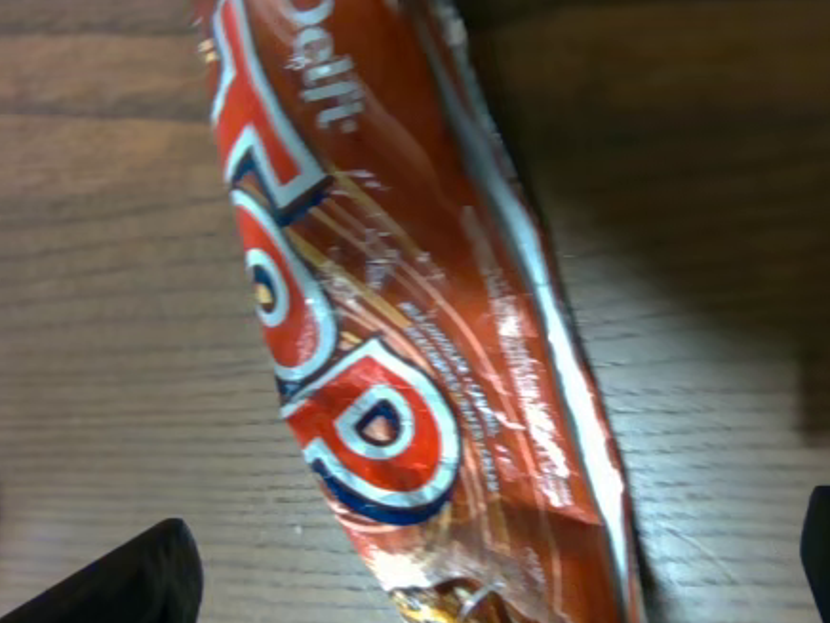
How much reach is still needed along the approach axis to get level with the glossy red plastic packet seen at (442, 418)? The gripper's remaining advance to be level with the glossy red plastic packet seen at (442, 418) is 0.015 m.
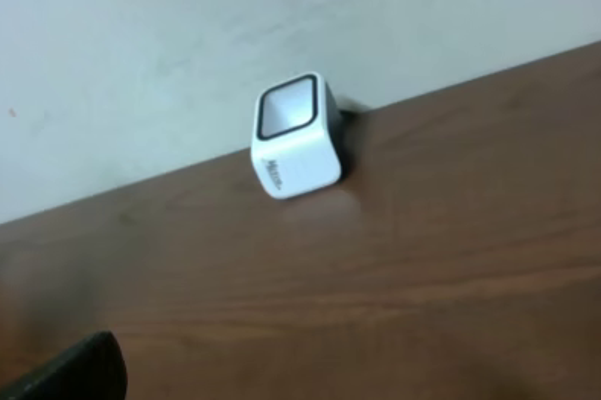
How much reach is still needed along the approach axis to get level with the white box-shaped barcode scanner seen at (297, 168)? The gripper's remaining advance to be level with the white box-shaped barcode scanner seen at (297, 168) is 0.377 m.
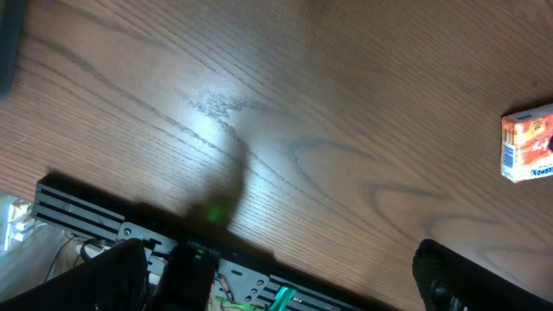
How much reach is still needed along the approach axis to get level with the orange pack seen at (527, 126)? The gripper's remaining advance to be level with the orange pack seen at (527, 126) is 0.191 m.
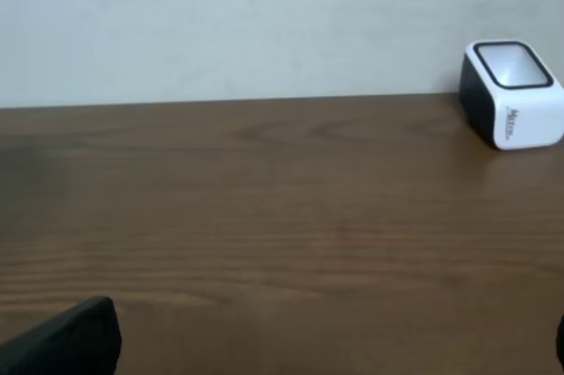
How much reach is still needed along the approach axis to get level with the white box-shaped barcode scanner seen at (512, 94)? The gripper's remaining advance to be level with the white box-shaped barcode scanner seen at (512, 94) is 0.380 m.
